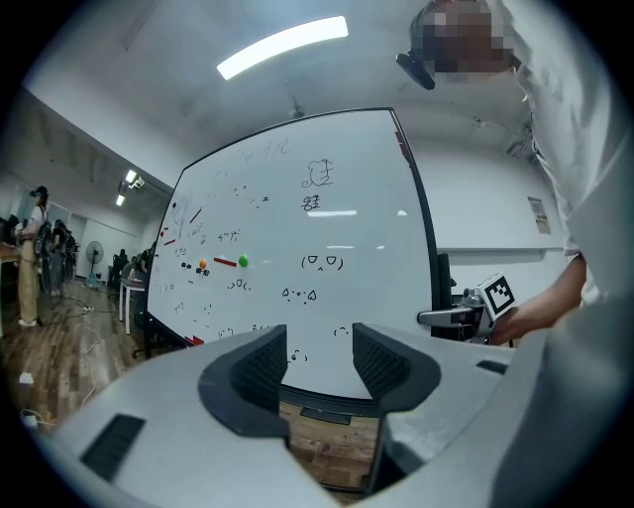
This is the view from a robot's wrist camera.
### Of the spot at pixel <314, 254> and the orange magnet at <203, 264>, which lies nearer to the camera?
the spot at pixel <314, 254>

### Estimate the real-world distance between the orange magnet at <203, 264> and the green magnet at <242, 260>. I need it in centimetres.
19.1 centimetres

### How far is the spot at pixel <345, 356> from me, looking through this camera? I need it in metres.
0.274 metres

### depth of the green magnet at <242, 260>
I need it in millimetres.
387 millimetres

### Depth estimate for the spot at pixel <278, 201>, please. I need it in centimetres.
41.1 centimetres

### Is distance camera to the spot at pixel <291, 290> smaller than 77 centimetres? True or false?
true

